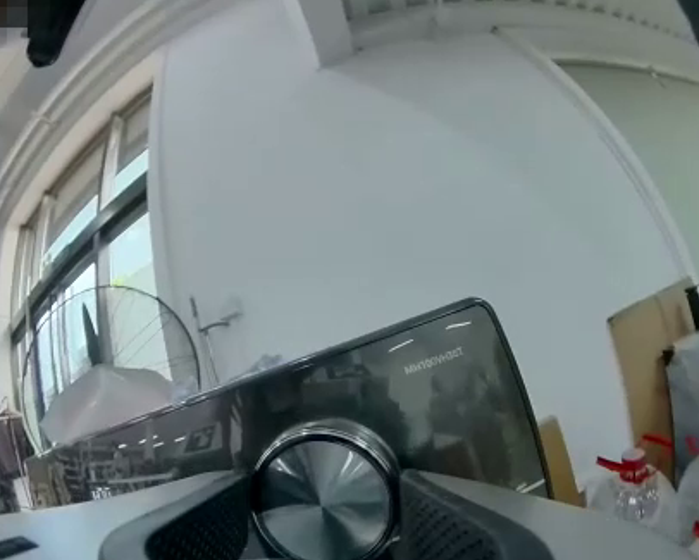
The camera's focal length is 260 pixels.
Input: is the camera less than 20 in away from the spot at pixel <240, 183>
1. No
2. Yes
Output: 1. No
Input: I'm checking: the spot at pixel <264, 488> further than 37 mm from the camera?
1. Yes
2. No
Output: 1. Yes
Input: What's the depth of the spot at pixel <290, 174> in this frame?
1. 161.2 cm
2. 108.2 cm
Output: 2. 108.2 cm
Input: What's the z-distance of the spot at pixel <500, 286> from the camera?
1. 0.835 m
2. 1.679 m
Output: 1. 0.835 m
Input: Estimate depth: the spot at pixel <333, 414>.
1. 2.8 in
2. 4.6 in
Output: 2. 4.6 in
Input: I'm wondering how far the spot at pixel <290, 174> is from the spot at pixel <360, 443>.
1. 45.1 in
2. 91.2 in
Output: 1. 45.1 in
